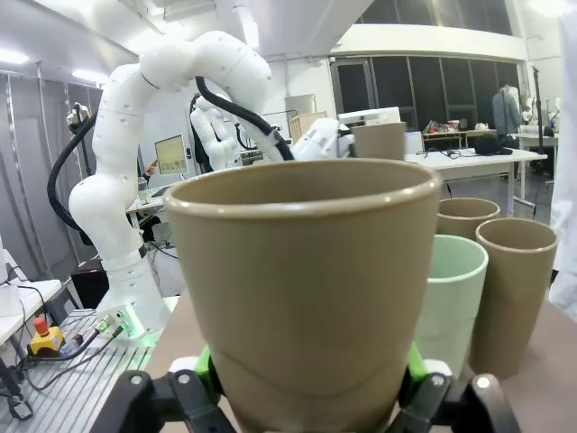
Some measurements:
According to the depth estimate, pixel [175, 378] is 0.09 m from the camera.
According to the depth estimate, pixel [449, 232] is 0.33 m from the camera.
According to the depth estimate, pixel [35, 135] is 2.88 m from the camera.
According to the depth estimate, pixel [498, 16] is 4.81 m from the camera.
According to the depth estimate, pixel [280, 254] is 0.06 m from the camera.
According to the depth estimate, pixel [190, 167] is 3.06 m from the camera.
